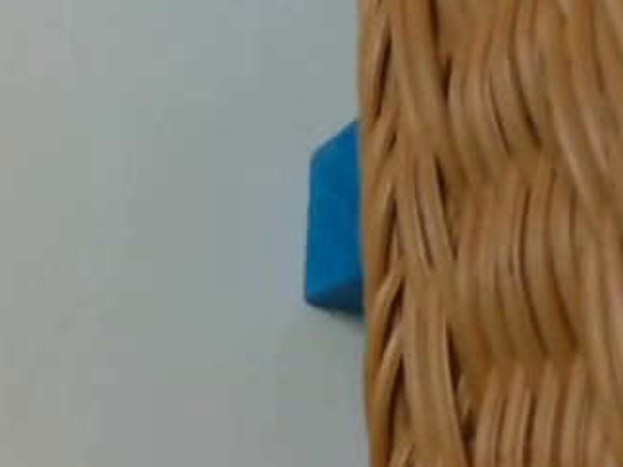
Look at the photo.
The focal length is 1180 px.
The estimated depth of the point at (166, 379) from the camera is 343 millimeters.
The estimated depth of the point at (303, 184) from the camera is 387 millimeters.
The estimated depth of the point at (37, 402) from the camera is 322 millimeters.
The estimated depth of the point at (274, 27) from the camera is 402 millimeters.
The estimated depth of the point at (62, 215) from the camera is 344 millimeters.
